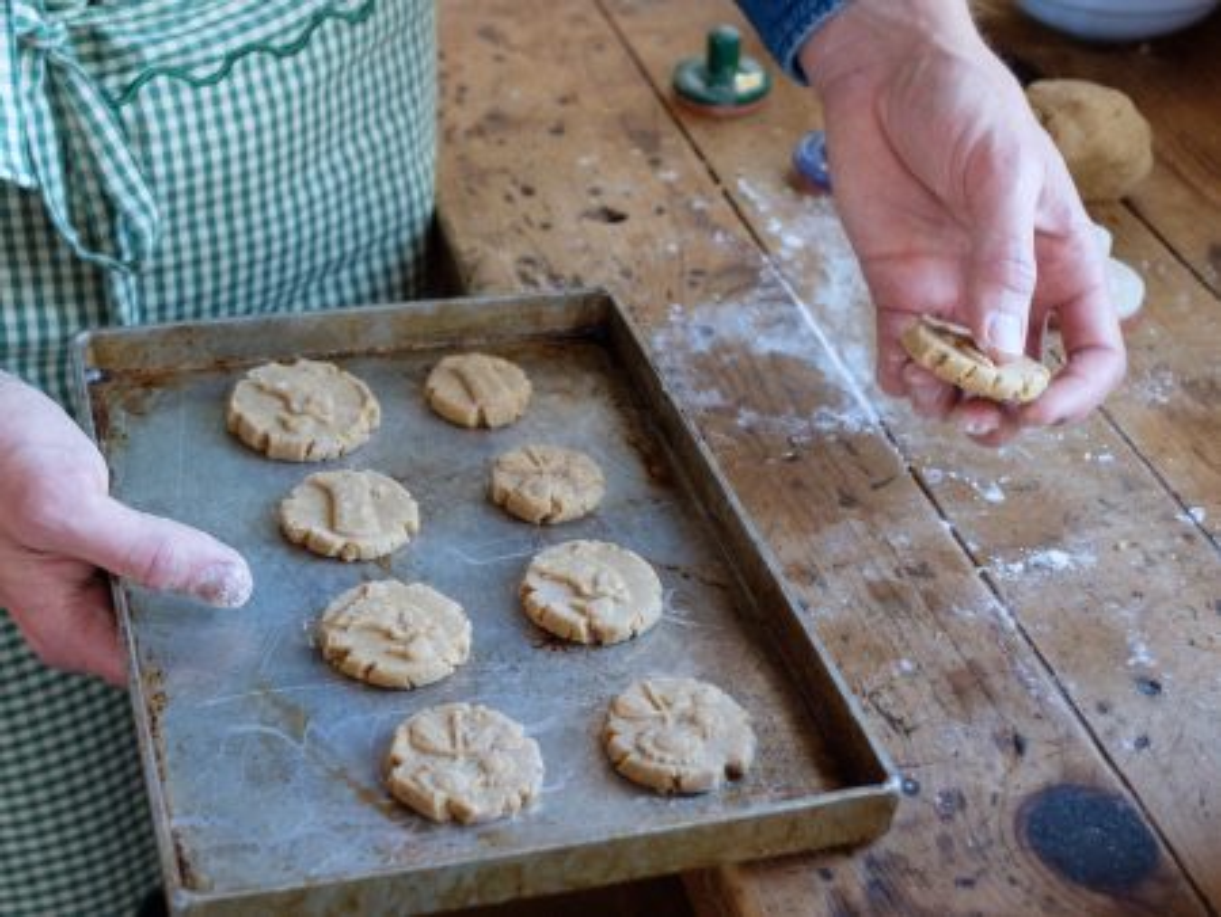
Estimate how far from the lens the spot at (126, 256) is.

1.27 m

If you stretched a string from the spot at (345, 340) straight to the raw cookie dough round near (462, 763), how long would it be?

0.30 m

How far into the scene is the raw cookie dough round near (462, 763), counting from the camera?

1.03 m

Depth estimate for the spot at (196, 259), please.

1.32 m

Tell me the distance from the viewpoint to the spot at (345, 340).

1.26 m

